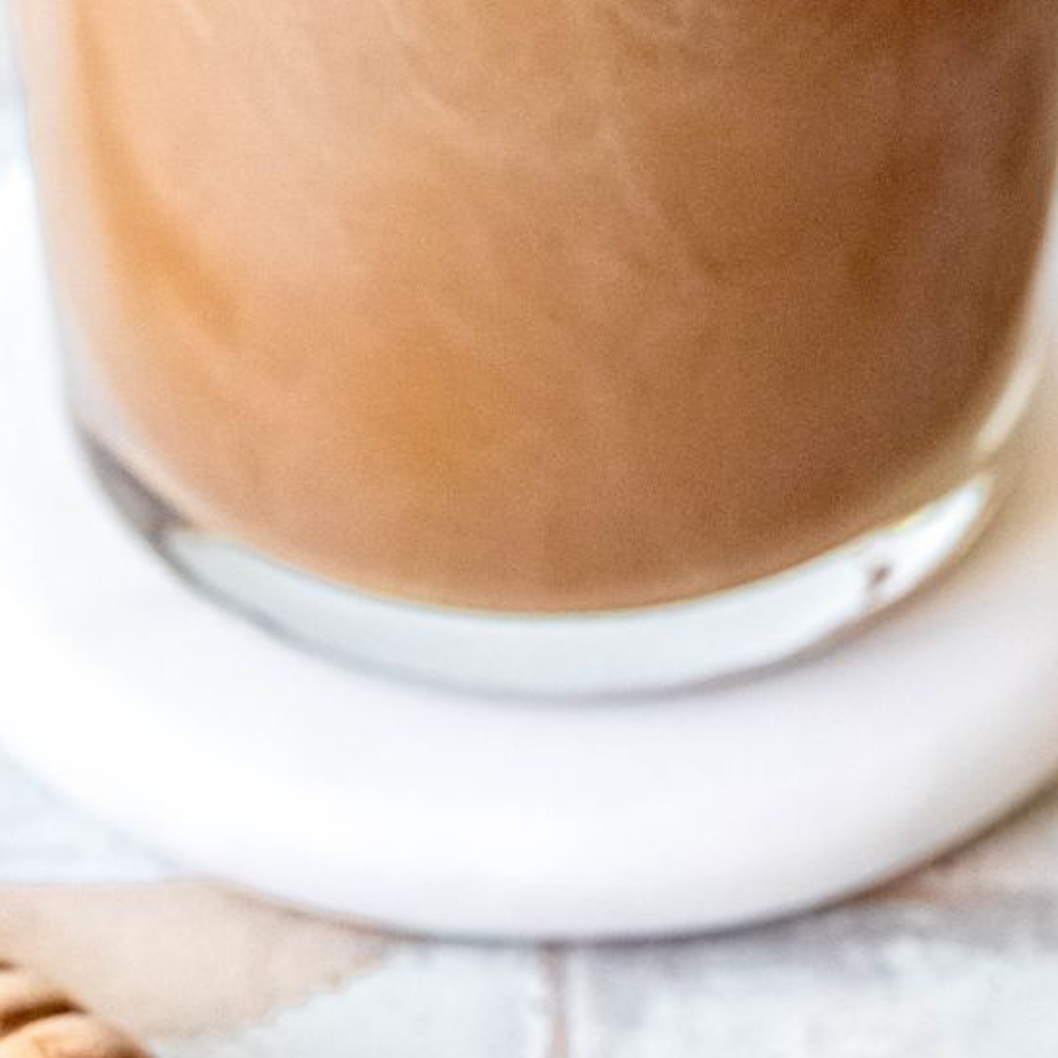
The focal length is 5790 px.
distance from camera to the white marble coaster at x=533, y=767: 41.4 cm.
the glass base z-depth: 41.7 cm.
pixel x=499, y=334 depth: 40.0 cm.
